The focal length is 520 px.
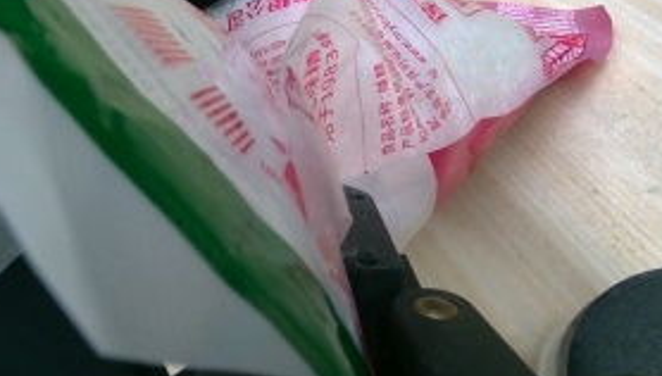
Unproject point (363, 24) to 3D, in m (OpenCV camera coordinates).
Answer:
(0.007, -0.040, 0.128)

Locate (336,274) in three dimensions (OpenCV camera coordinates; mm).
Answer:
(1, 13, 78)

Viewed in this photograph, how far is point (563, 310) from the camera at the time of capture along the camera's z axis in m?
0.161

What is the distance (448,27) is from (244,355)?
108 mm

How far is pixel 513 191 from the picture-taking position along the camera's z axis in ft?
0.573

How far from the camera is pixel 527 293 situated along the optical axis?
0.164 meters

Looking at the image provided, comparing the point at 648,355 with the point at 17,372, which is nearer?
the point at 648,355

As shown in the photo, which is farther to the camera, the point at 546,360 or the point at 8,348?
the point at 8,348

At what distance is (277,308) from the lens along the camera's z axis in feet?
0.196

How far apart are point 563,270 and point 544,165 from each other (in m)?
0.034

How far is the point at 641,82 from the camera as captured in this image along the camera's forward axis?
17.4 cm

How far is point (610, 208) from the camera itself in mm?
166

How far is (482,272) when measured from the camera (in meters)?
0.169

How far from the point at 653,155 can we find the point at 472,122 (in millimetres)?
66

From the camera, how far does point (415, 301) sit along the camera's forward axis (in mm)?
77

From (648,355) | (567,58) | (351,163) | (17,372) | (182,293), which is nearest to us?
(182,293)

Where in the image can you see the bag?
(403, 60)

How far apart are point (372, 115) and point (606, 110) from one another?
0.296 ft
